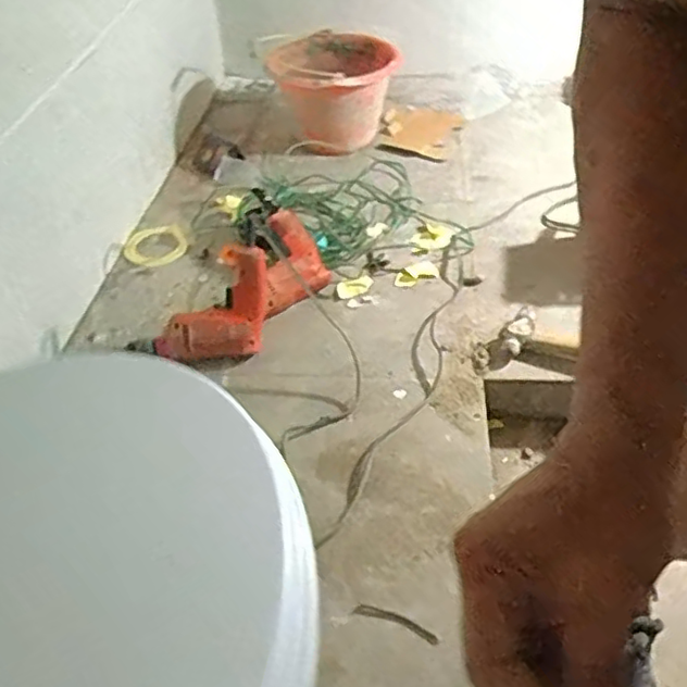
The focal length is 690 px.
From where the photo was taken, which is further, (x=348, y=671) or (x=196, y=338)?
(x=196, y=338)

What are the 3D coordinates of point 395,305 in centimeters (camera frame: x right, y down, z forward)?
(8.8, -6.4, 118.5)

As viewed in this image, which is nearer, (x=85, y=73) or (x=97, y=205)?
(x=85, y=73)

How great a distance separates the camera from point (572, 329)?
110.5 centimetres

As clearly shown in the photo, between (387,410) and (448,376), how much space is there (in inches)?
4.47

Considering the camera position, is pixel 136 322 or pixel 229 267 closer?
pixel 136 322

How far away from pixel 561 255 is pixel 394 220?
0.318 meters

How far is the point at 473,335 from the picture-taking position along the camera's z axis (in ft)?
3.661

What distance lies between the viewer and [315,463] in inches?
37.09

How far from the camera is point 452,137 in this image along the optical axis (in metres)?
1.586

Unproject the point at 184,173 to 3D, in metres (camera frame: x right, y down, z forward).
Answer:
(-0.363, -0.387, 1.578)

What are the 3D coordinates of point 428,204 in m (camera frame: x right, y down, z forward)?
(0.169, -0.275, 1.373)

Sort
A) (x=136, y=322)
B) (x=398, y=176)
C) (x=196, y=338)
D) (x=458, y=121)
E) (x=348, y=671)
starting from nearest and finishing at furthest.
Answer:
(x=348, y=671) < (x=196, y=338) < (x=136, y=322) < (x=398, y=176) < (x=458, y=121)

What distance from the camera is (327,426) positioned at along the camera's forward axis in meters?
0.996

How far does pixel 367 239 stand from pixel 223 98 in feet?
2.562

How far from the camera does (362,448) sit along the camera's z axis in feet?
3.163

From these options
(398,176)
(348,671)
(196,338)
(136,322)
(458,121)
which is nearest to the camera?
(348,671)

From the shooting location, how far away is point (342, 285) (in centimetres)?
120.4

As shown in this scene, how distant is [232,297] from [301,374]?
6.37 inches

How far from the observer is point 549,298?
3.880 ft

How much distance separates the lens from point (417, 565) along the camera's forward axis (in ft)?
2.769

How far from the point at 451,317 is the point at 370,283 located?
161mm

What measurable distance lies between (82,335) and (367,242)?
0.522 m
